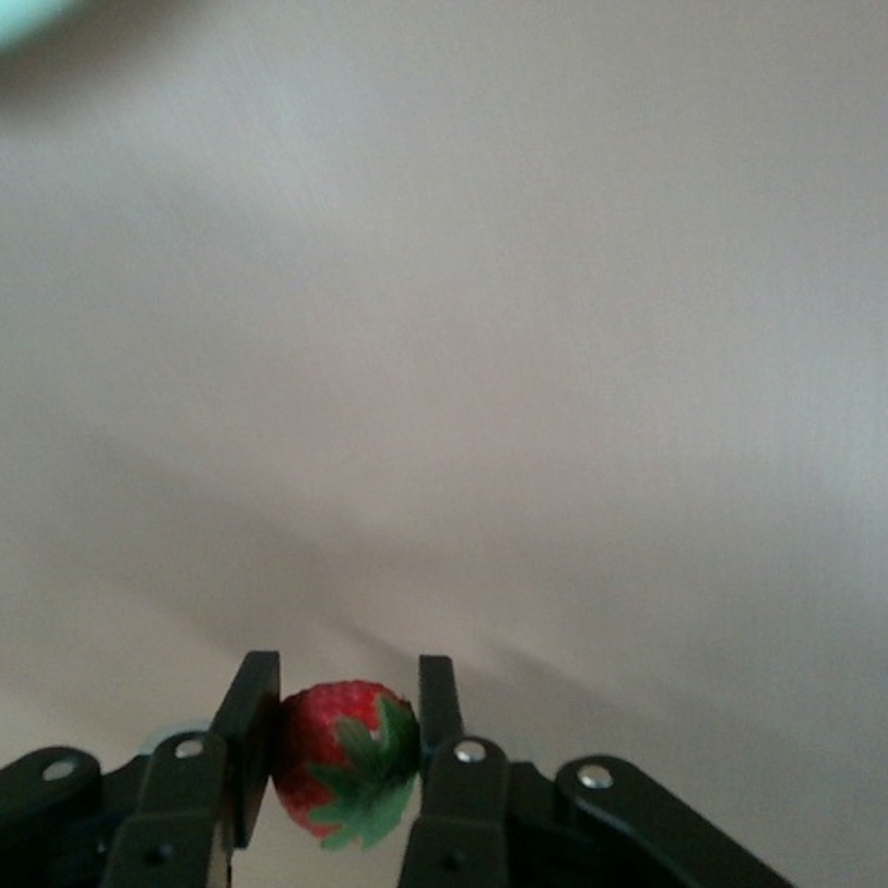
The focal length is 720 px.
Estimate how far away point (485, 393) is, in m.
0.185
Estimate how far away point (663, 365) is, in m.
0.178
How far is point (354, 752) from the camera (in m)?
0.134
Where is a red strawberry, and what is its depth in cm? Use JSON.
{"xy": [341, 759], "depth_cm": 13.4}
